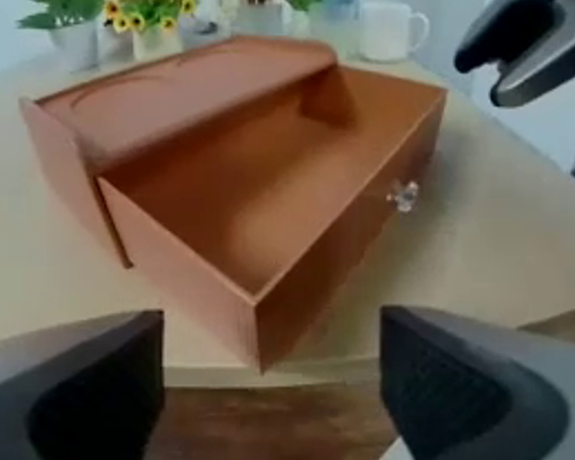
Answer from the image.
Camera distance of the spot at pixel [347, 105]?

Looks like 311 millimeters.

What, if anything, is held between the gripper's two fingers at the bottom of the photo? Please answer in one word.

Nothing

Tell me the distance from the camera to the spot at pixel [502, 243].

The camera is 213 millimeters from the spot at pixel [502, 243].

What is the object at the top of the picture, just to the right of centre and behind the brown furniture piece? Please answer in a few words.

A white mug

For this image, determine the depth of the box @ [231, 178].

Somewhere near 263 millimeters.

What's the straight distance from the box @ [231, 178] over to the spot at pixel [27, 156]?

Around 259 millimeters, point to point.

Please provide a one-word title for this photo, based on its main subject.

Drawer

